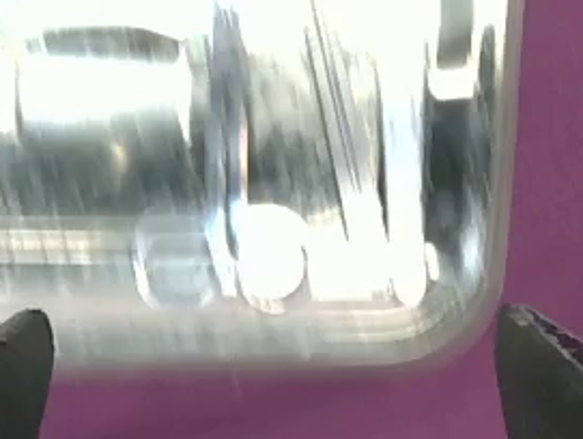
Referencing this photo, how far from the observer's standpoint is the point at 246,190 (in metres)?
0.258

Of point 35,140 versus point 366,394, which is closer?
point 35,140

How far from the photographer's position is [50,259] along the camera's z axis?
10.11 inches

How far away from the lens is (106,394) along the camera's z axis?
0.268 metres

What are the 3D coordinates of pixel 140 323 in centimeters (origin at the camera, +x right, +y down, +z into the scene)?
(-4.6, 3.2, 26.3)

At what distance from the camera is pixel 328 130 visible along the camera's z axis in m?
0.255

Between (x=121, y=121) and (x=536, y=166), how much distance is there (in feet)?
0.431

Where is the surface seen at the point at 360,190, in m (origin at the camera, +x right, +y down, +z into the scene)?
(0.021, -0.009, 0.260)

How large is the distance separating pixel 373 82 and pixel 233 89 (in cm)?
4.2

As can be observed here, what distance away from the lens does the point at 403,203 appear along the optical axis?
0.262 meters

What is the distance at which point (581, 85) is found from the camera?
0.866 feet

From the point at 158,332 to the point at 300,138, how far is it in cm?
7.4

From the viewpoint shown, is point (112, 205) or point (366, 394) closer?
point (112, 205)

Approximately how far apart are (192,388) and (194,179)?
0.067m

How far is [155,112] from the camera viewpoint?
0.251m

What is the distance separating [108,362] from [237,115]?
87 mm

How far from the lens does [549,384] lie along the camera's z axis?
0.377 feet

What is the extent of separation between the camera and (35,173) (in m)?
0.251

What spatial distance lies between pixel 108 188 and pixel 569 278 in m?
0.152

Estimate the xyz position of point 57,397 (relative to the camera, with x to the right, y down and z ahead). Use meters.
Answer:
(-0.073, 0.055, 0.266)
